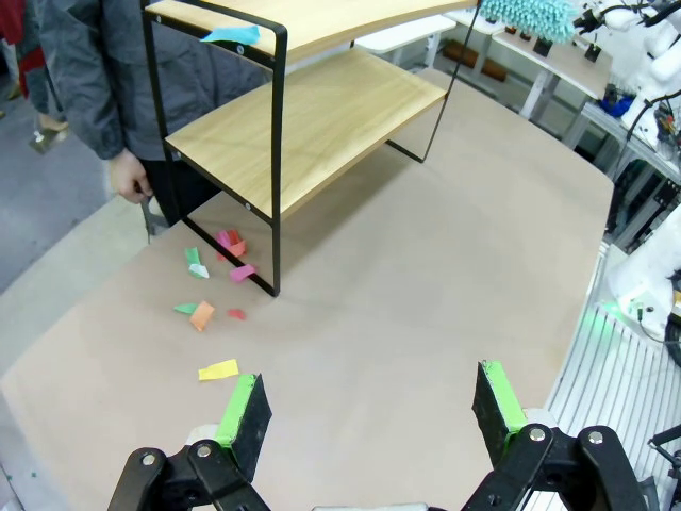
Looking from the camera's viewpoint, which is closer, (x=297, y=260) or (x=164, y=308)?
(x=164, y=308)

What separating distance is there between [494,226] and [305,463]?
499mm

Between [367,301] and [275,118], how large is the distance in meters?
0.310

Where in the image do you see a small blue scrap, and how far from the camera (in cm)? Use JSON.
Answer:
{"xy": [232, 35], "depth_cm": 24.3}

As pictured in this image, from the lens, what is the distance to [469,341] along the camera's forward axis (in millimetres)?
519

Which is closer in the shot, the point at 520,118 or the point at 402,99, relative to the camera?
the point at 402,99

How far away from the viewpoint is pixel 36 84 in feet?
4.936

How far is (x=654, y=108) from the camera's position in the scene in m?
1.372

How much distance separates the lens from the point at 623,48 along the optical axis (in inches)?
86.99

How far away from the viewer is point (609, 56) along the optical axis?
204.4cm

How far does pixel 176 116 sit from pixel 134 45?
0.166 meters

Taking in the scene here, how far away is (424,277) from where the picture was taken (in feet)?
1.871

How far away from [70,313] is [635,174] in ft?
8.896

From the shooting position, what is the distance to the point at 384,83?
1.888ft

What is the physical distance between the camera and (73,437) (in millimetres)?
361

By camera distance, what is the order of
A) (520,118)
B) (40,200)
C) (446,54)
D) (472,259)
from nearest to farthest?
(472,259) → (520,118) → (40,200) → (446,54)

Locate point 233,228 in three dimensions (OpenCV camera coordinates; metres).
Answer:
(-0.169, -0.052, 0.575)

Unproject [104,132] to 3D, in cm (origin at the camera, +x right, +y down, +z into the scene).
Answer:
(-41.6, -22.5, 55.6)
